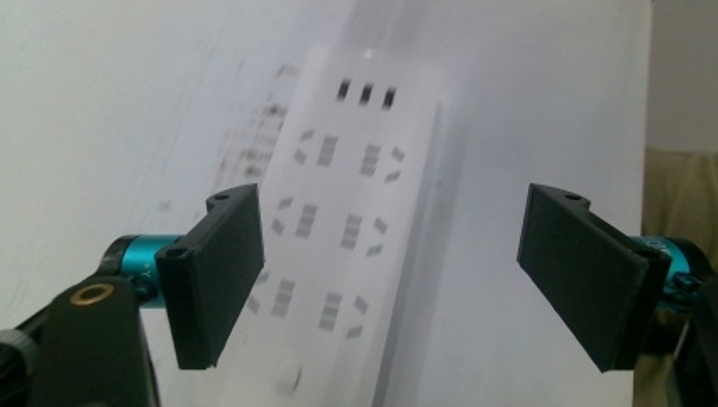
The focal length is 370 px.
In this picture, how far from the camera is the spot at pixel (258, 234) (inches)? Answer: Close to 4 inches.
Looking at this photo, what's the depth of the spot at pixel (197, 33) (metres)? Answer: 0.28 metres or so.
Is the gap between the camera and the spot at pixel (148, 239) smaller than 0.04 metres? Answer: no
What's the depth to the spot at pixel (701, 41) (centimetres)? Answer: 101 centimetres from the camera.
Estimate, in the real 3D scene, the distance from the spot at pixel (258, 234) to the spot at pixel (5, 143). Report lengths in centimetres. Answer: I'd say 27 centimetres.
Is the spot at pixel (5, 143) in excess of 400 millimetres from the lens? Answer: no
